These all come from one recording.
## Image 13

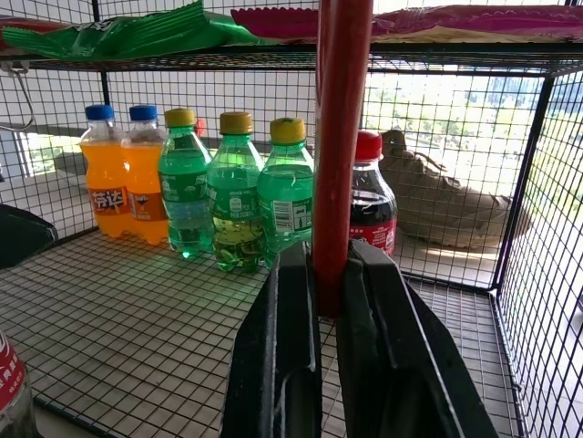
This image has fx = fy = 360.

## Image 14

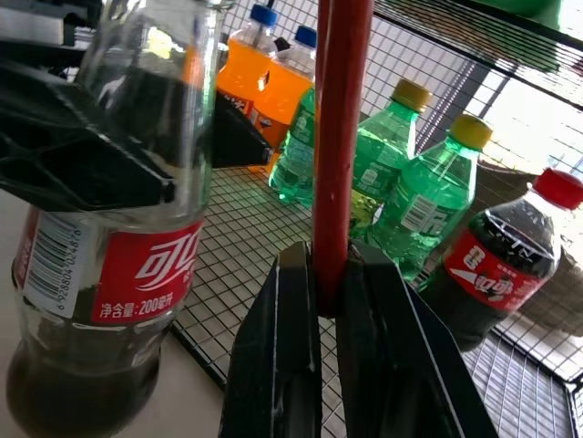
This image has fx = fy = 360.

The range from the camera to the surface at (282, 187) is 37.8 centimeters.
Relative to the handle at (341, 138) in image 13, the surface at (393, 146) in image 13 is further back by 38.7 centimeters.
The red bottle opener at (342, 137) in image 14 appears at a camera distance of 6.9 centimeters.
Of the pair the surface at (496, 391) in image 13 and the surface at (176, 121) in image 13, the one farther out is the surface at (176, 121) in image 13.
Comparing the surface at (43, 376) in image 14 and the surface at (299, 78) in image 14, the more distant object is the surface at (299, 78) in image 14.
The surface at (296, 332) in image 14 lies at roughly 6.2 centimeters from the camera.
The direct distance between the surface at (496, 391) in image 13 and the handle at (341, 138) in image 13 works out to 25.2 centimeters.
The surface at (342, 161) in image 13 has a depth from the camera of 7.0 centimeters.
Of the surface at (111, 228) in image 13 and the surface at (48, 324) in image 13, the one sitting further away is the surface at (111, 228) in image 13.
